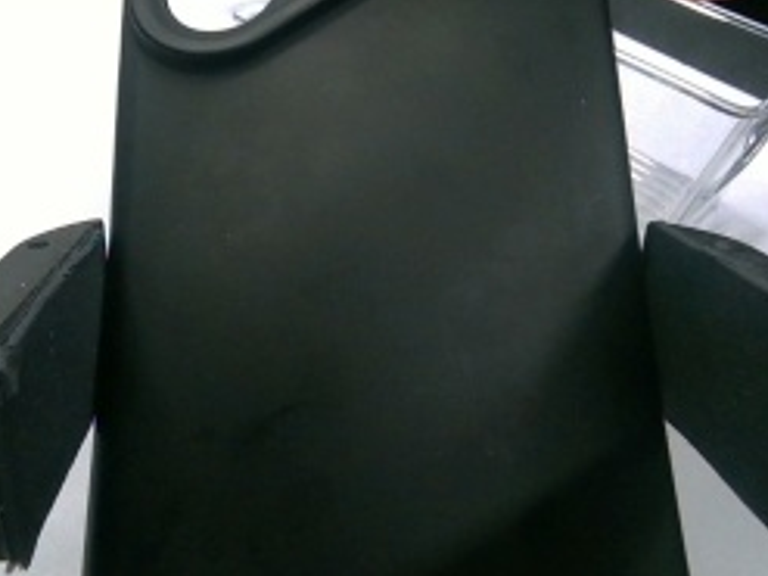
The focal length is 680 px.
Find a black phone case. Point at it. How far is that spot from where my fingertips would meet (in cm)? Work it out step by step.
Where the fingertips would meet: at (361, 264), depth ≈ 11.2 cm
Black phone case: at (380, 456), depth ≈ 7.9 cm
Forward = object depth − fingertip depth = 7.9 − 11.2 = -3.3 cm
Right of the fingertips ≈ -0.1 cm
Down from the fingertips ≈ 2.2 cm
Total distance = √(forward² + right² + down²) = √((-3.3)² + (-0.1)² + 2.2²) = 4.0 cm
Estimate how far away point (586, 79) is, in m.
0.092
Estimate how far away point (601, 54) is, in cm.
9.3
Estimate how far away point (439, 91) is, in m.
0.091
